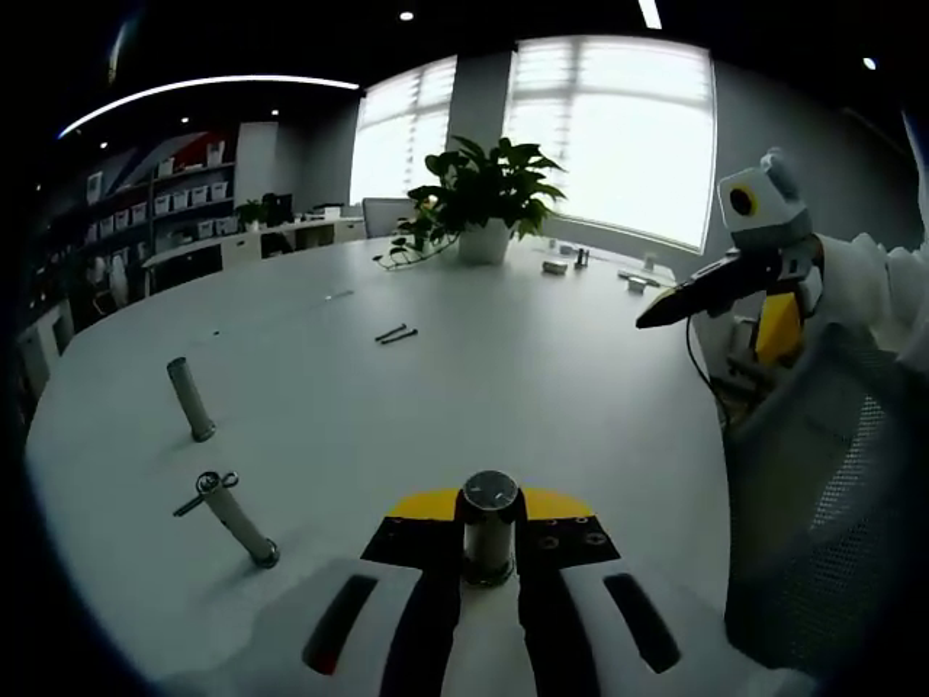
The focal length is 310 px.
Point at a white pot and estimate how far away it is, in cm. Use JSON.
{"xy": [484, 241], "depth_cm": 76.4}
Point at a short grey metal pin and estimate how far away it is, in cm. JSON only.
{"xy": [489, 524], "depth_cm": 9.8}
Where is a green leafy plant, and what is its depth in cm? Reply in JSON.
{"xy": [486, 176], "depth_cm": 71.0}
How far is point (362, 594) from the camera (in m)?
0.047
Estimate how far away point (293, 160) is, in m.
3.757
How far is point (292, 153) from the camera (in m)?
3.673
